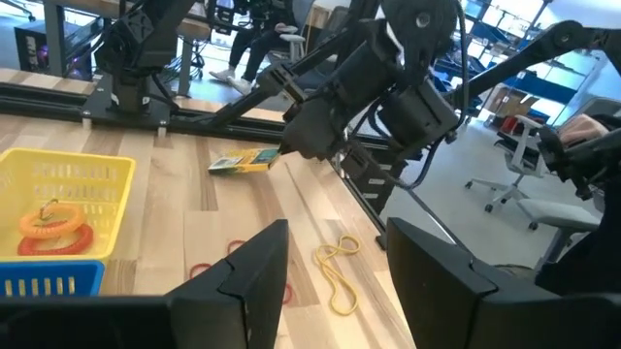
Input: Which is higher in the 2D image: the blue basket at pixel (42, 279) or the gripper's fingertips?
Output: In the 2D image, the gripper's fingertips appear higher than the blue basket at pixel (42, 279).
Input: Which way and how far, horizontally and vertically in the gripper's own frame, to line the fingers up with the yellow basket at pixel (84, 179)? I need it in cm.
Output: The sideways and vertical offset from the gripper's axis to the yellow basket at pixel (84, 179) is 26.1 cm to the left and 6.4 cm down.
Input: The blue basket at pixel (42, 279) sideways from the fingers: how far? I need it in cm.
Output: Relative to the jaws, the side-to-side position of the blue basket at pixel (42, 279) is 20.2 cm to the left.
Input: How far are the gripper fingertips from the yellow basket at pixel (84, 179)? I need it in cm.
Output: The gap from the gripper tips to the yellow basket at pixel (84, 179) is around 35.0 cm.
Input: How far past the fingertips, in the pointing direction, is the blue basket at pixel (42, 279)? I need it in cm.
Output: Depth-wise, along the approach, the blue basket at pixel (42, 279) lies in front of the fingers by 8.5 cm.
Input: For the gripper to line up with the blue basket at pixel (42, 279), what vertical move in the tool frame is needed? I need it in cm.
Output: In the eye-in-hand camera, the up/down gap between the gripper's aim and the blue basket at pixel (42, 279) is 8.8 cm down.
